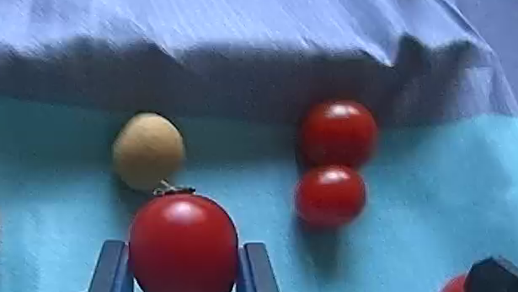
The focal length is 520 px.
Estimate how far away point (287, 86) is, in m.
0.209
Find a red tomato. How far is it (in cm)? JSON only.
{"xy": [181, 238], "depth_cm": 11.4}
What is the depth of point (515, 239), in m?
0.192
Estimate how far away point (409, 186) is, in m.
0.220
